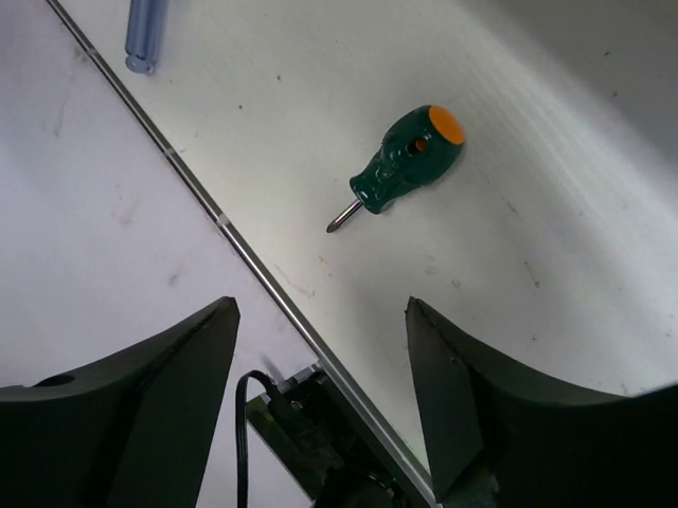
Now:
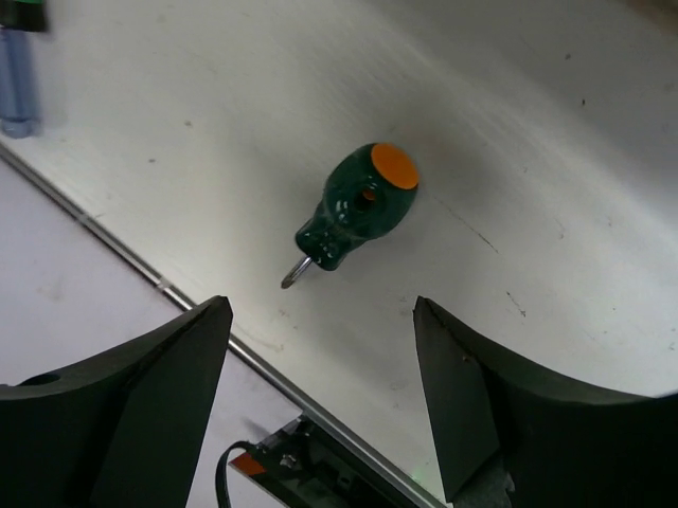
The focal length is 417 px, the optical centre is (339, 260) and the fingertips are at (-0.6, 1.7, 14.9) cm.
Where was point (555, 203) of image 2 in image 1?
[579, 183]
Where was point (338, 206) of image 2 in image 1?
[392, 155]
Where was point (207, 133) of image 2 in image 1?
[293, 87]
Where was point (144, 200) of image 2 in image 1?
[225, 141]
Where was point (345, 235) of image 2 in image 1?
[395, 178]
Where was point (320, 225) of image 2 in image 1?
[374, 169]
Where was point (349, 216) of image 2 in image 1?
[400, 162]
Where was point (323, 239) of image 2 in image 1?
[374, 181]
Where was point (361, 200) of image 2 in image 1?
[413, 148]
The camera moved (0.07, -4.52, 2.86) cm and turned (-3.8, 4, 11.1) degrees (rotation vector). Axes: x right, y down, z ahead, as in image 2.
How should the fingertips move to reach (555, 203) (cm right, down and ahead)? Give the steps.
In image 1: (579, 183)
Lens distortion: small
Without the rotation = (579, 183) rotated by (3.8, -4, -11.1) degrees = (524, 116)
Shift in y = 116 - 203 = -87 px
Pixels from centre = 116 - 260 = -144 px
Depth = (focal length * move down - pixels from centre * move ahead) / shift = (417 * (-4.52) - (-144) * 2.86) / (-87) = (-1884.84 - (-411.84)) / (-87) = -1473 / (-87) = 16.9 cm
Right of the camera = (x - centre x) * depth / focal length = (555 - 339) * 16.9 / 417 = 8.8 cm
Down from the camera = (y - centre y) * depth / focal length = (203 - 260) * 16.9 / 417 = -2.3 cm
From the fingertips = (right, down, depth) - fingertips = (8.8, -2.3, 16.9) - (-0.6, 1.7, 14.9) = (9.4, -4.0, 2.0) cm
If I closed now, would that point be between the fingertips? no
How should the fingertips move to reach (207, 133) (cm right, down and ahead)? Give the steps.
In image 1: (293, 87)
Lens distortion: small
Without the rotation = (293, 87) rotated by (3.8, -4, -11.1) degrees = (225, 67)
Shift in y = 67 - 133 = -66 px
Pixels from centre = 67 - 260 = -193 px
Depth = (focal length * move down - pixels from centre * move ahead) / shift = (417 * (-4.52) - (-193) * 2.86) / (-66) = (-1884.84 - (-551.98)) / (-66) = -1332.86 / (-66) = 20.2 cm
Right of the camera = (x - centre x) * depth / focal length = (207 - 339) * 20.2 / 417 = -6.4 cm
Down from the camera = (y - centre y) * depth / focal length = (133 - 260) * 20.2 / 417 = -6.2 cm
From the fingertips = (right, down, depth) - fingertips = (-6.4, -6.2, 20.2) - (-0.6, 1.7, 14.9) = (-5.8, -7.9, 5.3) cm
If I closed now, would that point be between the fingertips? no
